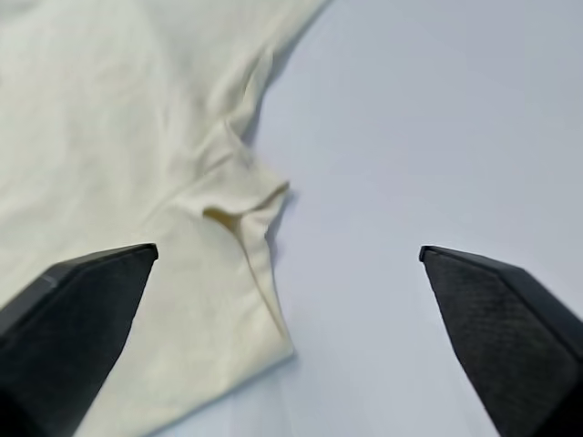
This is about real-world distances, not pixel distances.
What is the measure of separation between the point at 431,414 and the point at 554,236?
0.385 ft

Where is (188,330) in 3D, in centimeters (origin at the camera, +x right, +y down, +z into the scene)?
(-4.9, 4.6, 13.2)

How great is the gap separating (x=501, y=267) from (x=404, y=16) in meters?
0.26

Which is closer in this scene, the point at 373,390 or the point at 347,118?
the point at 373,390

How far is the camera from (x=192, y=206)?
0.14m

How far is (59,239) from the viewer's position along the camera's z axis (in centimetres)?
15.2

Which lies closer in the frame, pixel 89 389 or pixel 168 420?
pixel 89 389

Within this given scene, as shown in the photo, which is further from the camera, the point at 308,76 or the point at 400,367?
the point at 308,76

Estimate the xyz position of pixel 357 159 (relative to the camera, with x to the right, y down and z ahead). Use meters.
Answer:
(0.041, -0.046, 0.172)

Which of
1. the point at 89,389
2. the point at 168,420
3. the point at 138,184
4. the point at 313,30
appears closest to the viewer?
the point at 89,389

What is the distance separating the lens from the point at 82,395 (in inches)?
2.47

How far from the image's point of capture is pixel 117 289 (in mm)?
75

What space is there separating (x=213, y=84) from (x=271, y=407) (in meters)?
0.20

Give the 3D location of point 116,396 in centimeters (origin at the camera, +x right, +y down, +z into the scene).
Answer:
(-7.6, 7.1, 12.0)

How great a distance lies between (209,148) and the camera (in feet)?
0.51

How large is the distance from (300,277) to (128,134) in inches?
5.73

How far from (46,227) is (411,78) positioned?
0.835 ft

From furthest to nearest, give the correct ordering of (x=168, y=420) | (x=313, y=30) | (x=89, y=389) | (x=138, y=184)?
(x=313, y=30)
(x=138, y=184)
(x=168, y=420)
(x=89, y=389)

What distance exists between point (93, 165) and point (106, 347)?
0.472 ft

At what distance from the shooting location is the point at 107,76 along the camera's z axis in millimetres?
205

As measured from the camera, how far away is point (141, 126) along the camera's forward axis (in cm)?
18.3

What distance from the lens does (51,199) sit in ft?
0.53

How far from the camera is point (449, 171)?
168 mm
